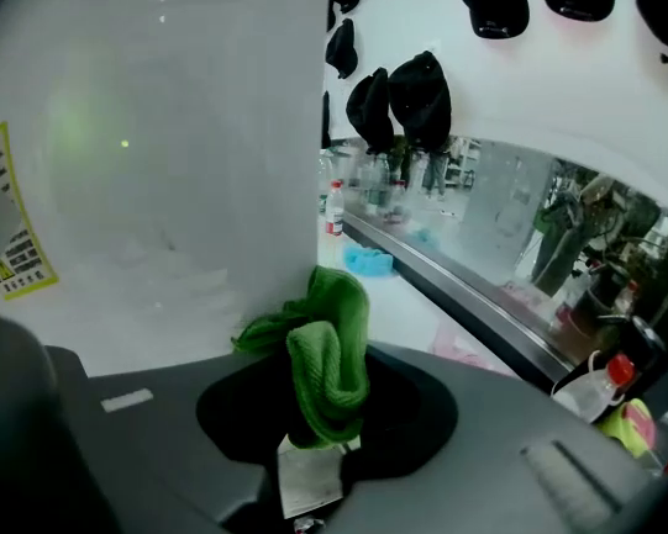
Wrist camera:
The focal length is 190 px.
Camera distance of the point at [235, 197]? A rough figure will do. Roughly 7cm.
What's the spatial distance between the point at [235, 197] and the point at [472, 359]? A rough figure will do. Roughly 43cm.
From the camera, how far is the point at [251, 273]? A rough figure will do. Roughly 9cm.
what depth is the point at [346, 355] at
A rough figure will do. Roughly 9cm.
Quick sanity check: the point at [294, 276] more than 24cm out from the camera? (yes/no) No.
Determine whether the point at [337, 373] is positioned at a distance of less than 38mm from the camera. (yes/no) No.
